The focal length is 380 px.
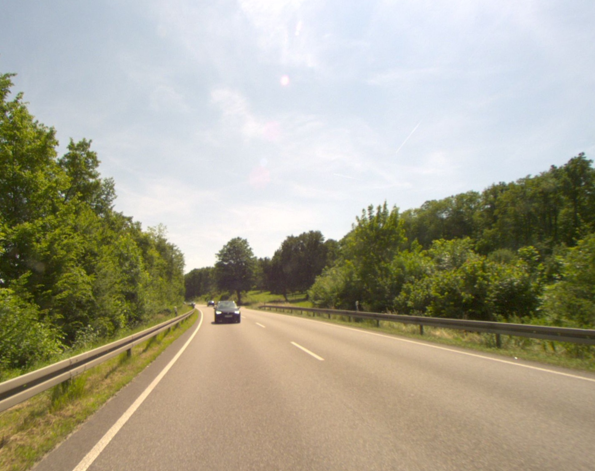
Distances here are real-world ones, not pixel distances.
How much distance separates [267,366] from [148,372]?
9.54 ft

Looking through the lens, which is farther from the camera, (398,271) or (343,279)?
(343,279)

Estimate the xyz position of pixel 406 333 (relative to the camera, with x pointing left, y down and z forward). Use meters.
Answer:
(-4.54, 4.30, 17.25)

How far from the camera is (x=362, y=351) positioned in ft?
38.6

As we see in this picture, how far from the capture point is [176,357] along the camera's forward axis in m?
10.5

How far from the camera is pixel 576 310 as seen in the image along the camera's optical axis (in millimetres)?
13876

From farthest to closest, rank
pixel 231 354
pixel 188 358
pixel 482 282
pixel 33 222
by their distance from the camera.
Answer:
pixel 482 282, pixel 33 222, pixel 231 354, pixel 188 358

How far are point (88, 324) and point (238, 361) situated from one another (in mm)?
8637

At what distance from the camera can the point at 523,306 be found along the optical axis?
17.7 meters

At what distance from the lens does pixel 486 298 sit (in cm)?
1903

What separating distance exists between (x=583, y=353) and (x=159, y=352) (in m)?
11.3

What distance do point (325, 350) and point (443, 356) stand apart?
332cm

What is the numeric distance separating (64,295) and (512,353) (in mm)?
15361

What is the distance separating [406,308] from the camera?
2288cm

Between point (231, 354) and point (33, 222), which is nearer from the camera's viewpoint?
point (231, 354)

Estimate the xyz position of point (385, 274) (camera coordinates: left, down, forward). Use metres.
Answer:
(-5.45, 2.70, 26.49)

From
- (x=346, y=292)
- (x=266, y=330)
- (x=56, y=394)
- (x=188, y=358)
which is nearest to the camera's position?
(x=56, y=394)

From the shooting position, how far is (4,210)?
11.8 metres

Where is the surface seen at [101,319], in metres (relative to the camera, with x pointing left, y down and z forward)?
(8.85, 3.66, 15.67)

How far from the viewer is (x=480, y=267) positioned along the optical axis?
19.4 m

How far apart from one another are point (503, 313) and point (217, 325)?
1571 centimetres

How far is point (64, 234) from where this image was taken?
13.4 metres

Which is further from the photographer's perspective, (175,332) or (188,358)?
(175,332)
